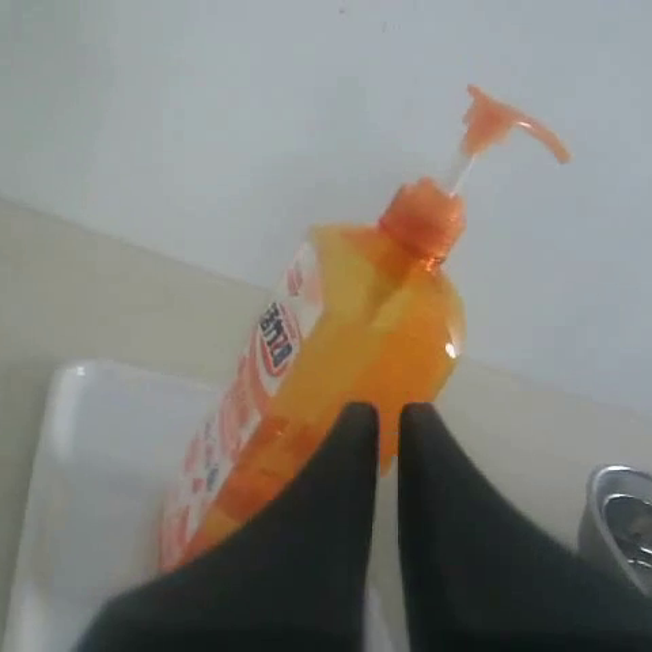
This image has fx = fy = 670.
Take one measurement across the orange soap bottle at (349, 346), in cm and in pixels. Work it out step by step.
Actual size ≈ 9.7 cm
Opposite edges: (271, 302), (437, 395)
Size in pixels = √((437 - 271)² + (395 - 302)²) = 190 px
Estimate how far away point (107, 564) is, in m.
0.35
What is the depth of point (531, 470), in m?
0.65
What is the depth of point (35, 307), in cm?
50.7
